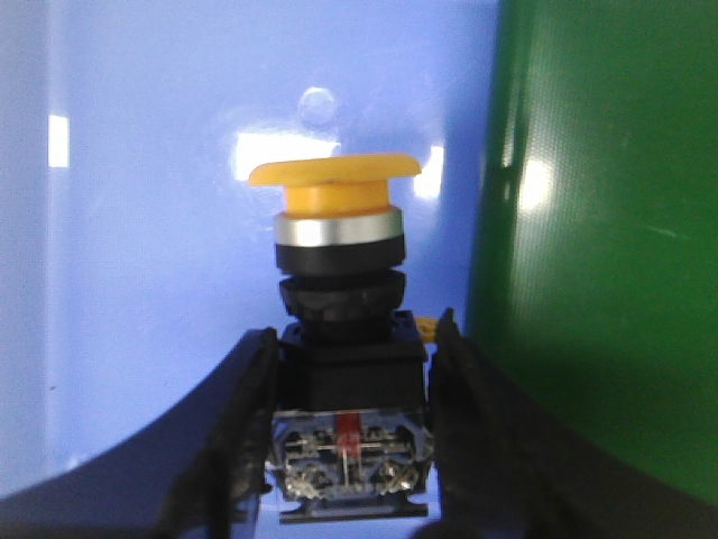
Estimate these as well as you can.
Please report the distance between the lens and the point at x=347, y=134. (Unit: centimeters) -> 19.8
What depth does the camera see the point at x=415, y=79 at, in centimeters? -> 19.2
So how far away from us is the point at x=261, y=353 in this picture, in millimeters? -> 107
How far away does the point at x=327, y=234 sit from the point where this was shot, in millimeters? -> 112
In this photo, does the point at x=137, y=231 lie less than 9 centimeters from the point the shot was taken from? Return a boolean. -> False
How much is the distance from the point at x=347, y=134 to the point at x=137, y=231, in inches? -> 3.5
